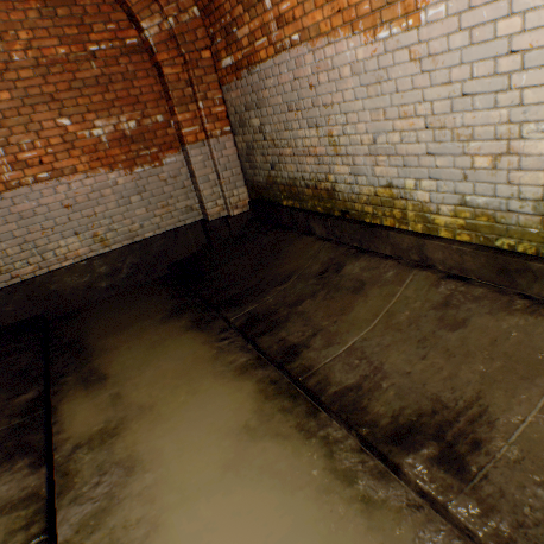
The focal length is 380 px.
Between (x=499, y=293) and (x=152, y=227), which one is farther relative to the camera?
(x=152, y=227)

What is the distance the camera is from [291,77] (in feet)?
12.6

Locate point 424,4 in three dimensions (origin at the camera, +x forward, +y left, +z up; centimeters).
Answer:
(236, -97, 170)

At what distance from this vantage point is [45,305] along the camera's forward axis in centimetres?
514

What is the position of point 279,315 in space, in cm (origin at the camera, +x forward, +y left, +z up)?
(359, -9, -41)

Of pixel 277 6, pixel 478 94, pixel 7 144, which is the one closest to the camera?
pixel 478 94

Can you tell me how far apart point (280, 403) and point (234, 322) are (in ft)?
3.83

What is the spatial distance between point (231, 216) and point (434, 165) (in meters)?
3.40

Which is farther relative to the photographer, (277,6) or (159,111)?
(159,111)

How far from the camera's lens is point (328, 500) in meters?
1.99

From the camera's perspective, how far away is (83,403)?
3.33 m

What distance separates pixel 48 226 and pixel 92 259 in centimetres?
64

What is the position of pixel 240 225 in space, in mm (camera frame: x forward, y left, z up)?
(5690, 442, 692)

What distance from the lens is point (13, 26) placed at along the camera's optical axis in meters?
4.41

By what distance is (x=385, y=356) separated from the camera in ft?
8.67

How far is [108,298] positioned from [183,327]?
1832 millimetres

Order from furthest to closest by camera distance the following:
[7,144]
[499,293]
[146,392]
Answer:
[7,144] > [146,392] > [499,293]

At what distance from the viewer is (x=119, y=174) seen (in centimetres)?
525

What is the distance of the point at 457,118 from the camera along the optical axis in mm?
2462

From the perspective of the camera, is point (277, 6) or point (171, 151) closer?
point (277, 6)

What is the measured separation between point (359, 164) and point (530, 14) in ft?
5.58

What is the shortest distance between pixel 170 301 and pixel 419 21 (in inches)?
151

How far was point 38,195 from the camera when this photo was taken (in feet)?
16.0
